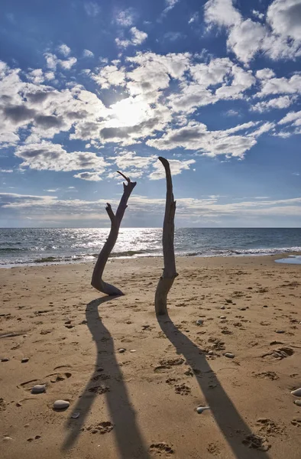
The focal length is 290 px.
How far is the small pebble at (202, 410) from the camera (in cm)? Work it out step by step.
Endpoints: (196, 412), (208, 406)
Actual size ≈ 14.9 cm
Apparent size = √((208 − 196)² + (412 − 406)²) = 13 px
Depth = focal length × actual size ÷ apparent size = 290 × 14.9 ÷ 13 = 332.4 cm
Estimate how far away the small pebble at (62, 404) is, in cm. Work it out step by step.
Endpoints: (53, 404), (69, 404)
Actual size ≈ 19.2 cm
Apparent size = 69 − 53 = 16 px
Depth = focal length × actual size ÷ apparent size = 290 × 19.2 ÷ 16 = 348.0 cm
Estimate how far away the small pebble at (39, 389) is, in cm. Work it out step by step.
Endpoints: (31, 390), (46, 388)
Actual size ≈ 19.4 cm
Apparent size = √((46 − 31)² + (390 − 388)²) = 15 px
Depth = focal length × actual size ÷ apparent size = 290 × 19.4 ÷ 15 = 375.1 cm
